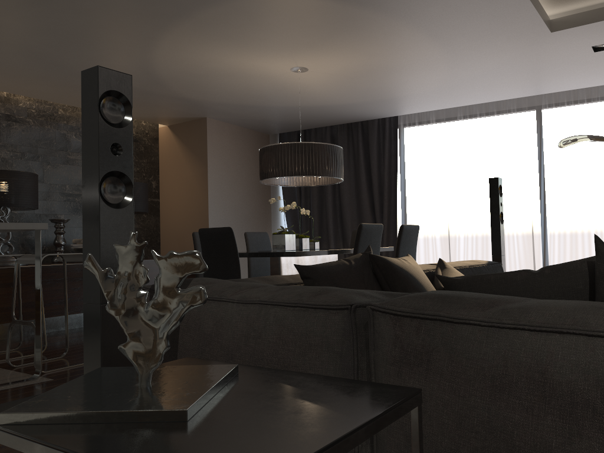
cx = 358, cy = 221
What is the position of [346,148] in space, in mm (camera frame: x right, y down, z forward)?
(-183, -1070, 7603)

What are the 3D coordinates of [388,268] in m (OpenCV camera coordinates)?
(0.13, 0.21, 2.30)

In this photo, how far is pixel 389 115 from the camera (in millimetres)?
6931

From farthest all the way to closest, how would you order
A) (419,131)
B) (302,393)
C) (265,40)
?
(419,131) → (265,40) → (302,393)

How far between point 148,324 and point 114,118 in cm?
64

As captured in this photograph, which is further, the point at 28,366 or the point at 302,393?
the point at 28,366

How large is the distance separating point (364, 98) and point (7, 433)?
18.6 feet

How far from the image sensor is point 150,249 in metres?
7.06

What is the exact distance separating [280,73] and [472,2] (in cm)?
212

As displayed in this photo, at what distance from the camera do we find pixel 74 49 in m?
4.35

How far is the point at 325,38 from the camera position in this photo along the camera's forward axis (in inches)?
168

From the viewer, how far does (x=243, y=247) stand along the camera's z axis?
7.29 m

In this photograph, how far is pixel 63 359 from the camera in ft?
12.8

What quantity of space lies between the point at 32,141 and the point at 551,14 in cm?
555

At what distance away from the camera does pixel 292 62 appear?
15.8ft

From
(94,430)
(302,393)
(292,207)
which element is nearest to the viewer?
(94,430)

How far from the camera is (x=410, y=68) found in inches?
200

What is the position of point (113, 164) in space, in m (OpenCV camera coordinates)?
(-0.61, -0.14, 1.29)

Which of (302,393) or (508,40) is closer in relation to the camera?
(302,393)

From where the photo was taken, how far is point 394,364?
1086 mm

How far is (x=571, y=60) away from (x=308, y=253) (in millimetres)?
3144

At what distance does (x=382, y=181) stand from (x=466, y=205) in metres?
1.25
